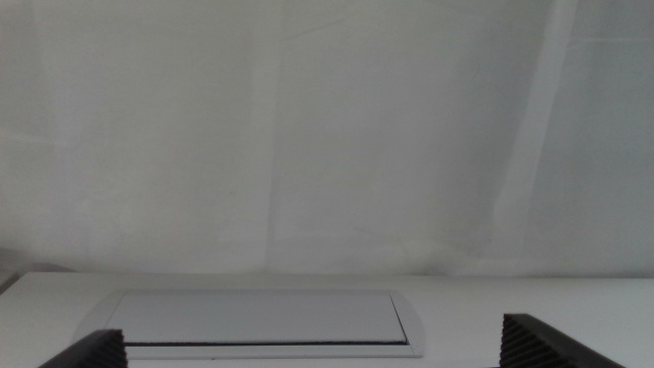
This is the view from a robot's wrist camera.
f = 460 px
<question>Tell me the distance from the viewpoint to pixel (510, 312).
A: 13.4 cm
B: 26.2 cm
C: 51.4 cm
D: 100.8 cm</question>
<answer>C: 51.4 cm</answer>
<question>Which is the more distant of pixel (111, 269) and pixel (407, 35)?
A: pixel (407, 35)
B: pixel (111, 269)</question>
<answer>B: pixel (111, 269)</answer>
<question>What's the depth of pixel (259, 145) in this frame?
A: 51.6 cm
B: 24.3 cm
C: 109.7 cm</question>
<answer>A: 51.6 cm</answer>
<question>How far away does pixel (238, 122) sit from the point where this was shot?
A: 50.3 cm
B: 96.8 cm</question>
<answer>A: 50.3 cm</answer>
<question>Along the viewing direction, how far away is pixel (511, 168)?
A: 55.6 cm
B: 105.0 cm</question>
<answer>A: 55.6 cm</answer>
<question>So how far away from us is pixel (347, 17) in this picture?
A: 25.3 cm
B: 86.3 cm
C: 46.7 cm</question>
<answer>C: 46.7 cm</answer>
